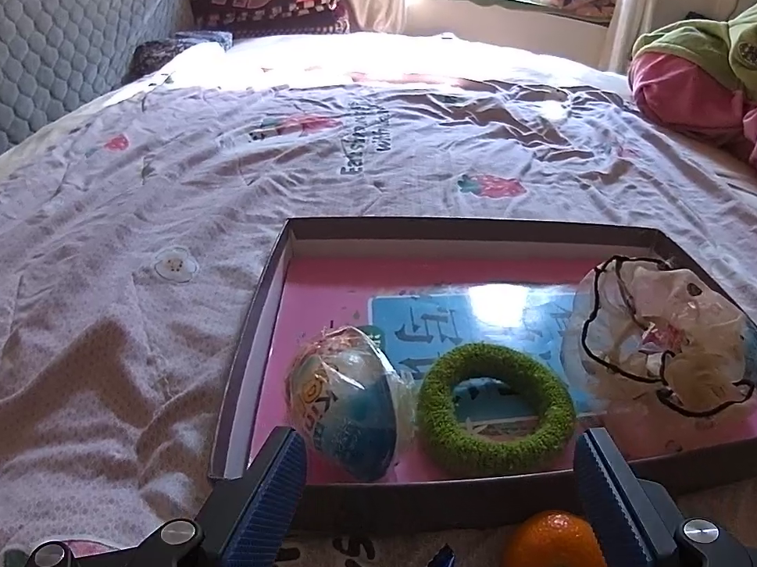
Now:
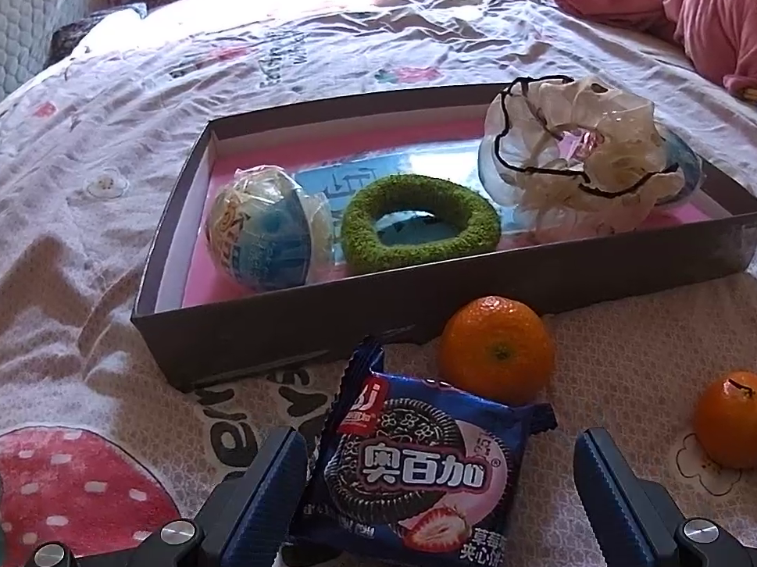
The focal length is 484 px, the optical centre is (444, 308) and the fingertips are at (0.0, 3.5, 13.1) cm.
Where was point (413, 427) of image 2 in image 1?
out of view
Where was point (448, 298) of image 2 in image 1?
[518, 502]
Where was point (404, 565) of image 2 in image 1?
out of view
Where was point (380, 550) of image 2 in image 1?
out of view
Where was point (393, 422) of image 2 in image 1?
out of view
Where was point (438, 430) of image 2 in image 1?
out of view
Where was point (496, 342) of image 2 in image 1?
[557, 564]
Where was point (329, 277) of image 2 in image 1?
[410, 470]
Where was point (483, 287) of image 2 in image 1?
[553, 495]
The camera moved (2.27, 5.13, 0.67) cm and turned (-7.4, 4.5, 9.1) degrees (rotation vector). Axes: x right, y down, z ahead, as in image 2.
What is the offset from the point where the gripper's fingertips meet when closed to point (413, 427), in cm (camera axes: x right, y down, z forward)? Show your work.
In image 1: out of view, so can't triangulate
Estimated depth ≈ 13.3 cm
Right of the camera = (x - centre x) · depth / focal length = (413 - 444) · 13.3 / 484 = -0.9 cm
Down from the camera = (y - centre y) · depth / focal length = (427 - 308) · 13.3 / 484 = 3.3 cm
From the fingertips = (right, down, depth) - fingertips = (-0.9, 3.3, 13.3) - (0.0, 3.5, 13.1) = (-0.9, -0.2, 0.2) cm
Between the fingers? yes
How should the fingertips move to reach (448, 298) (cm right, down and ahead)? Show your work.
In image 1: (518, 502)
Lens distortion: too large to triangulate
Estimated depth ≈ 17.9 cm
Right of the camera = (x - centre x) · depth / focal length = (448 - 444) · 17.9 / 484 = 0.1 cm
Down from the camera = (y - centre y) · depth / focal length = (298 - 308) · 17.9 / 484 = -0.4 cm
From the fingertips = (right, down, depth) - fingertips = (0.1, -0.4, 17.9) - (0.0, 3.5, 13.1) = (0.1, -3.9, 4.8) cm
Between the fingers? no
